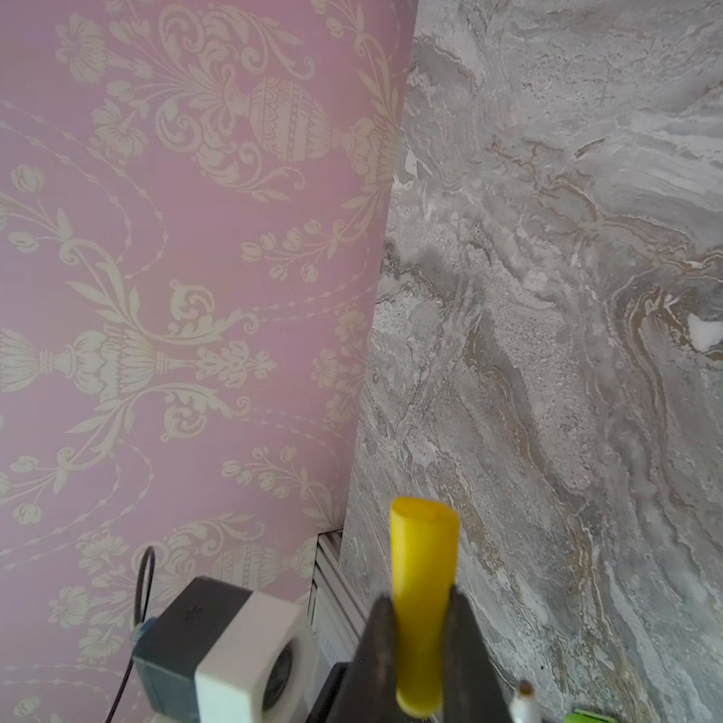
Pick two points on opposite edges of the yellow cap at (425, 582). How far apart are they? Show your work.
Real size ≈ 4.2 cm
Opposite edges: (425, 499), (425, 719)
Size in the image = 719 − 499 = 220 px
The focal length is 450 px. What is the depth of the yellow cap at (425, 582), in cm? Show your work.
Depth = focal length × real size / size in the image = 450 × 4.2 / 220 = 8.6 cm
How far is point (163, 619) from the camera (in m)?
0.15
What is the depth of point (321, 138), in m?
0.55
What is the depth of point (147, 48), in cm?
44.1
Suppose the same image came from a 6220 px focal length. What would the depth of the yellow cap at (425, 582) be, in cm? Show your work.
Depth = focal length × real size / size in the image = 6220 × 4.2 / 220 = 118.7 cm
